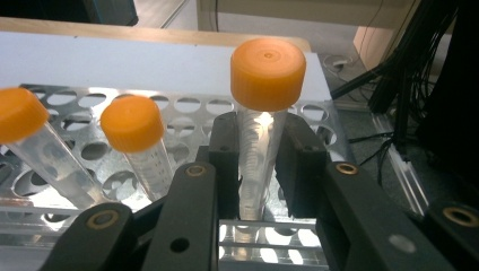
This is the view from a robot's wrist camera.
### Printed on a clear overhead transparency and flipped over, which side of the cap located at x=130, y=119 would the orange-capped tube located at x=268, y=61 show up on, left or right? Answer in JSON.
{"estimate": "left"}

### Measuring in pixels up from the bottom edge of the photo, is the cap located at x=130, y=119 at a lesser height than the orange-capped tube? Answer in JSON.
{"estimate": "yes"}

### Horizontally in the camera view, the space between the cap located at x=130, y=119 and the orange-capped tube lies on which side of the orange-capped tube, right or left? Answer in JSON.
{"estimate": "left"}

